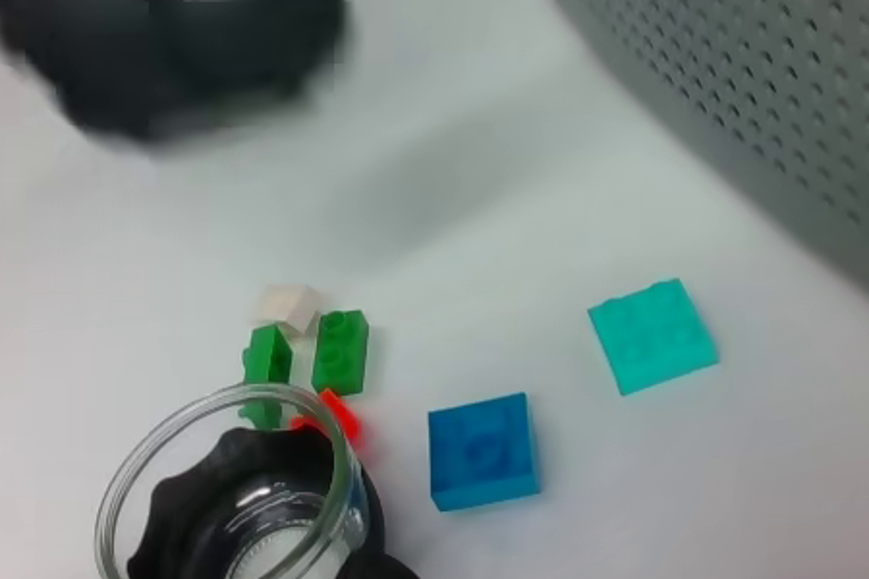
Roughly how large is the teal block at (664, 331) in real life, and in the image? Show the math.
Real size ≈ 3.1 cm
Opposite edges: (604, 352), (699, 319)
Size in the image = √((699 − 604)² + (352 − 319)²) = 101 px
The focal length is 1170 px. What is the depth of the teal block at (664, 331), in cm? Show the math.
Depth = focal length × real size ÷ size in the image = 1170 × 3.1 ÷ 101 = 35.9 cm
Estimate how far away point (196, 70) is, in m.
0.286
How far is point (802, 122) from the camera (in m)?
0.334
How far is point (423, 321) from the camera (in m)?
0.421
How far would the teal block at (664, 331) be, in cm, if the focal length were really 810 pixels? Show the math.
Depth = focal length × real size ÷ size in the image = 810 × 3.1 ÷ 101 = 24.9 cm
